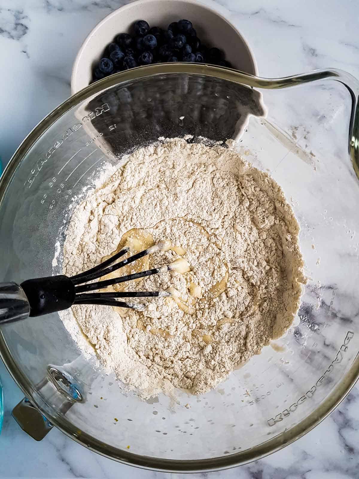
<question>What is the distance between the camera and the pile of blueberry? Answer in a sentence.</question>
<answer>The depth is 55 centimeters.</answer>
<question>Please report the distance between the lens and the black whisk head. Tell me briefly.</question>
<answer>About 47 centimeters from the camera.</answer>
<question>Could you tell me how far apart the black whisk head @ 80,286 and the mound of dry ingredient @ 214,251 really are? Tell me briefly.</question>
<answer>Roughly 10 centimeters.</answer>
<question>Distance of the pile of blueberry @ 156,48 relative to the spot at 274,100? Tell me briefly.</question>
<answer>Around 13 centimeters, point to point.</answer>
